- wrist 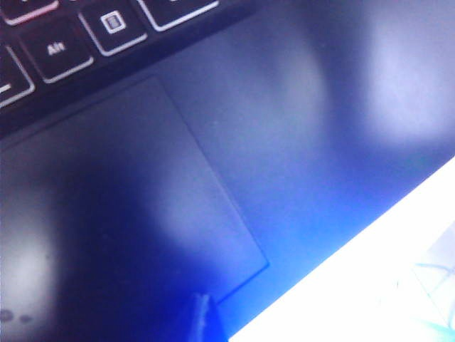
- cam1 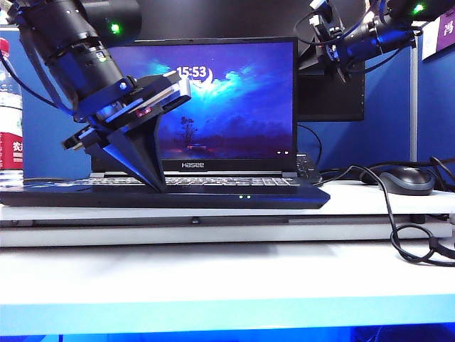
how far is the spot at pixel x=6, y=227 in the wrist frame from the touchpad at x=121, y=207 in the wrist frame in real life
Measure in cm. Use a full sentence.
The vector from the touchpad at x=121, y=207 in the wrist frame to the spot at pixel x=6, y=227 in the wrist frame has a length of 2.6 centimetres.

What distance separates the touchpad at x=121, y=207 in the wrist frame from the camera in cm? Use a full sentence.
The camera sees the touchpad at x=121, y=207 in the wrist frame at a depth of 8.4 centimetres.

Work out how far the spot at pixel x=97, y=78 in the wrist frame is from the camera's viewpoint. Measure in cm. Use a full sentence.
The spot at pixel x=97, y=78 in the wrist frame is at a depth of 8.2 centimetres.

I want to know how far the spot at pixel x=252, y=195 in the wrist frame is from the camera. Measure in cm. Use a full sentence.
The spot at pixel x=252, y=195 in the wrist frame lies at roughly 9.3 centimetres from the camera.

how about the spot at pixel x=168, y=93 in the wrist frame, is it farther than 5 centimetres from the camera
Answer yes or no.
yes

